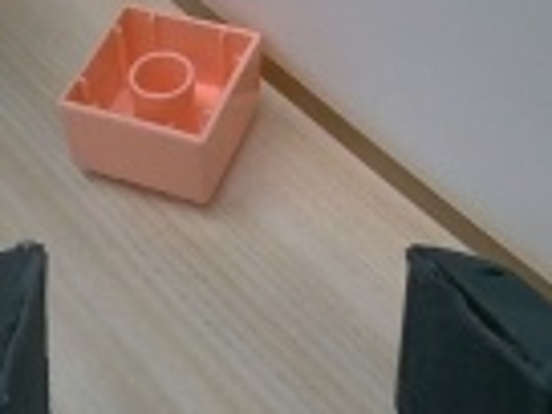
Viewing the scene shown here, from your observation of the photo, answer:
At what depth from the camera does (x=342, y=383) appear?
162 millimetres

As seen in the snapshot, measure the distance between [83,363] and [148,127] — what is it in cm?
4.6

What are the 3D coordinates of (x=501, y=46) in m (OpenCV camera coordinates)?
(0.033, -0.024, 0.139)

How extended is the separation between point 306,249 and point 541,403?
106mm

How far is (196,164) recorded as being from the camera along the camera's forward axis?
6.73 inches

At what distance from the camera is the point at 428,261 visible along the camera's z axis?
10.1 cm

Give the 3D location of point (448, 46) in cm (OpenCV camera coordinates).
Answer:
(2.7, -2.5, 14.8)

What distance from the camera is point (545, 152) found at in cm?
14.5

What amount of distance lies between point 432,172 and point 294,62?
3.8 cm

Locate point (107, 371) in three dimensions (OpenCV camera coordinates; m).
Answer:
(-0.032, 0.031, 0.162)

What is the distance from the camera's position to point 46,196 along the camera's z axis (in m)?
0.186

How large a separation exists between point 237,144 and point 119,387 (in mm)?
58

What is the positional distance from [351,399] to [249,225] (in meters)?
0.043

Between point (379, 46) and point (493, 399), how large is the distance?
9.1 cm

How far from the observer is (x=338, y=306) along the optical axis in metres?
0.172

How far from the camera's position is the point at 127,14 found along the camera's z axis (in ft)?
0.613

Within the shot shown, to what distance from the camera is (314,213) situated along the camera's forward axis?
18.5 centimetres

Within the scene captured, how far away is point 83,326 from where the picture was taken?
0.549 ft
